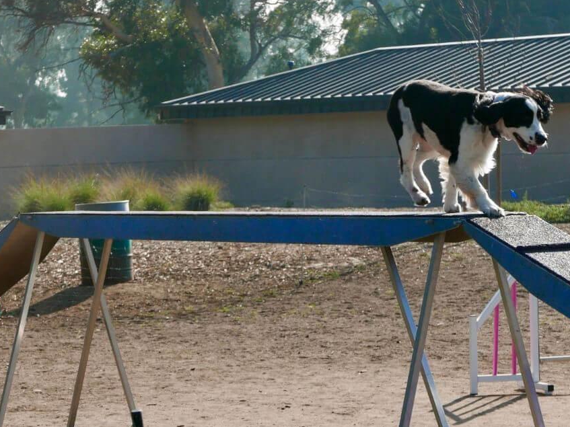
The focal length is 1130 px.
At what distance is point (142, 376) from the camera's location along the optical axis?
10730mm

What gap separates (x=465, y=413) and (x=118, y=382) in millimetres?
3333

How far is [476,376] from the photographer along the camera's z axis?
9.51 m

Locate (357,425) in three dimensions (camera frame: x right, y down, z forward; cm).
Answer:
(55, 160, 853)

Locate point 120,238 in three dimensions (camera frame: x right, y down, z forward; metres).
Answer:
(-0.96, 0.15, 6.56)

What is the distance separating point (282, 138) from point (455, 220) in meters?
20.3

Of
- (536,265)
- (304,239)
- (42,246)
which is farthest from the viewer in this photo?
(42,246)

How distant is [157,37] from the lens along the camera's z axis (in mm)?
37865

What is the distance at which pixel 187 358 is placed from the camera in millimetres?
11670

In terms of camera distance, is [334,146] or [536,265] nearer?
[536,265]

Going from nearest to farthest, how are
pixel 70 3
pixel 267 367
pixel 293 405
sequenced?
pixel 293 405, pixel 267 367, pixel 70 3

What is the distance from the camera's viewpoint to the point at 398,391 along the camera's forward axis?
383 inches

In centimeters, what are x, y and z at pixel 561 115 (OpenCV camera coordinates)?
(555, -196, 2278)

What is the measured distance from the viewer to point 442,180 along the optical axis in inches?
231

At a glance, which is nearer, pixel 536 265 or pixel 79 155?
pixel 536 265

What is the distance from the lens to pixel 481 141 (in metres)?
5.24

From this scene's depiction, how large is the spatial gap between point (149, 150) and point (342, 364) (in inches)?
658

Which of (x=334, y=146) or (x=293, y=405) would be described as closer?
(x=293, y=405)

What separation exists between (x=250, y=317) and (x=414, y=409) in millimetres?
4860

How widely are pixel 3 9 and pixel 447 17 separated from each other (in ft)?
50.4

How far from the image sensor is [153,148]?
27153 millimetres

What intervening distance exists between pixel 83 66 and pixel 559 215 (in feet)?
80.3

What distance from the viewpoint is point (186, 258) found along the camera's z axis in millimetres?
16760
